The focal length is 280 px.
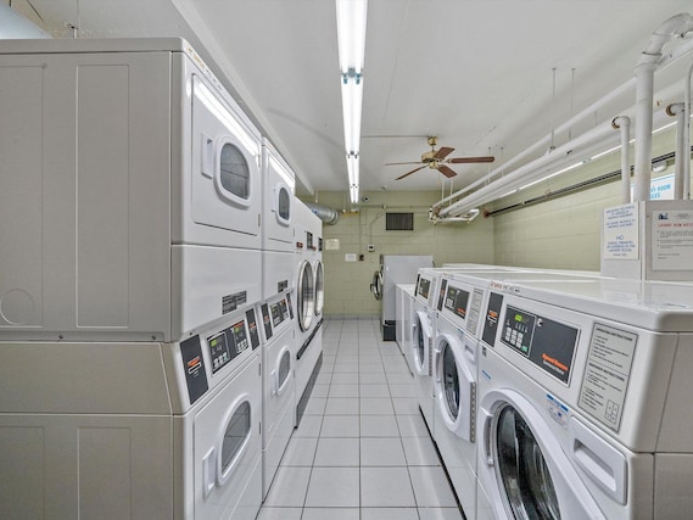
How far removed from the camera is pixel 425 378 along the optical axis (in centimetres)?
220

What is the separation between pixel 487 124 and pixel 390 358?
3192mm

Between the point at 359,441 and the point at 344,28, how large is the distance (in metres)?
2.67

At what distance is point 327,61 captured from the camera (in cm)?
224

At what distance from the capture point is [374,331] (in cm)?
535

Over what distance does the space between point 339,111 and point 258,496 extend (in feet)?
10.4

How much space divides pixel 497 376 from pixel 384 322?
3.76 metres

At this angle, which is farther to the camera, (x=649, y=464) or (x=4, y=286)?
(x=4, y=286)

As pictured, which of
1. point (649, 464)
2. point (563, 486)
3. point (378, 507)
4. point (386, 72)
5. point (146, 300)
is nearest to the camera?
point (649, 464)

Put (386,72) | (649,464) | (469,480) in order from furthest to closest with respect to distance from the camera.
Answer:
1. (386,72)
2. (469,480)
3. (649,464)

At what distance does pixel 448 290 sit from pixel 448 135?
8.38ft

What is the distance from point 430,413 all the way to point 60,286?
2.17m

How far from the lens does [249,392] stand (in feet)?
4.21

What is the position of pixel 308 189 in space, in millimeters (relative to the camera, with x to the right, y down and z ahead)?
(-729, -1419, 5749)

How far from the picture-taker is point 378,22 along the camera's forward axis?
188 centimetres

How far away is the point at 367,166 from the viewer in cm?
471

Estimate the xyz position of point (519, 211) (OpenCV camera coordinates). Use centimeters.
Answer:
(339, -95, 538)

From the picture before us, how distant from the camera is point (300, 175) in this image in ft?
16.8

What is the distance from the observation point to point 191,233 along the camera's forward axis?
2.87 ft

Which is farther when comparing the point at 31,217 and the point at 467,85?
the point at 467,85

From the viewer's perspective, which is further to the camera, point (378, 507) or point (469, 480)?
point (378, 507)

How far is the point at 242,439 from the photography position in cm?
127

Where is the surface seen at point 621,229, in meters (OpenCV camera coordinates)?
(1.25, -0.14, 1.23)
